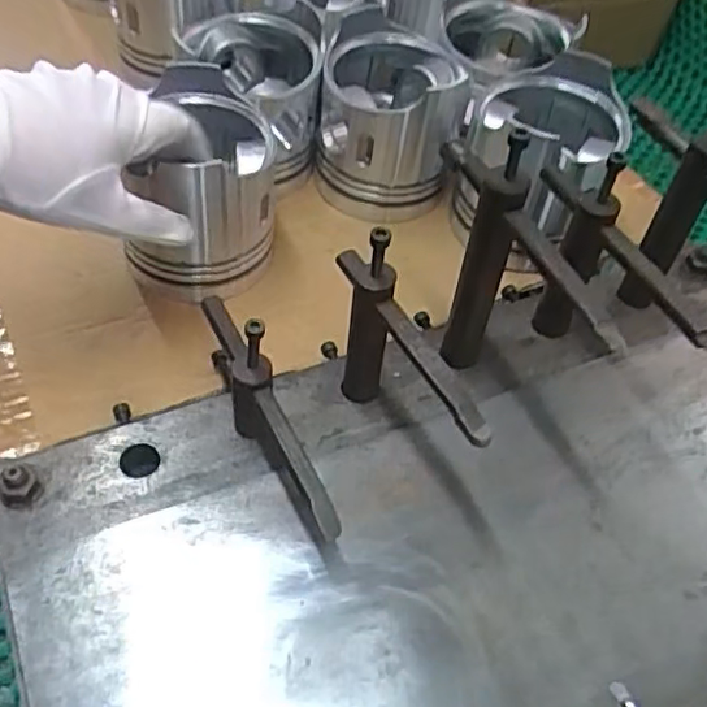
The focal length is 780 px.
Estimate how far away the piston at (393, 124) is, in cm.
57.3
